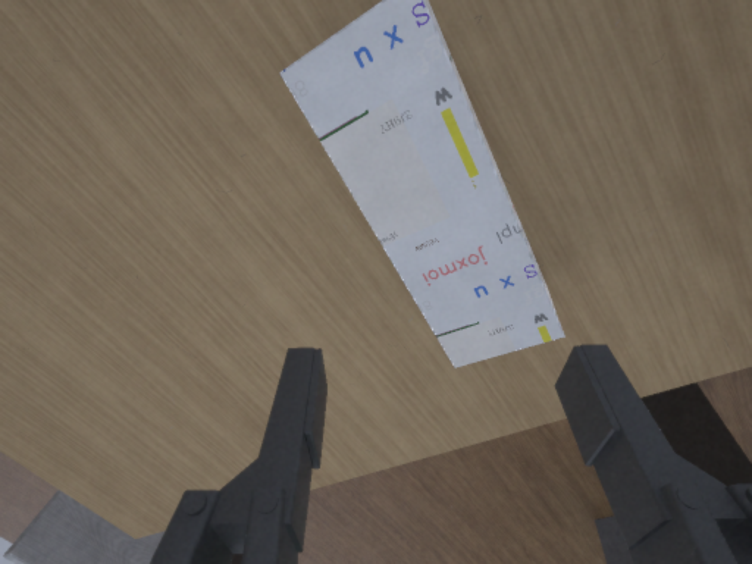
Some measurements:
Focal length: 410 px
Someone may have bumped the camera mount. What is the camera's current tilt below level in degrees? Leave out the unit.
57
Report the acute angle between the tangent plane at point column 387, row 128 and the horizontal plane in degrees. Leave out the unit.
0
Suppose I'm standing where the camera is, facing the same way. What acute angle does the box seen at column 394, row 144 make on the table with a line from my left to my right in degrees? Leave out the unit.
60
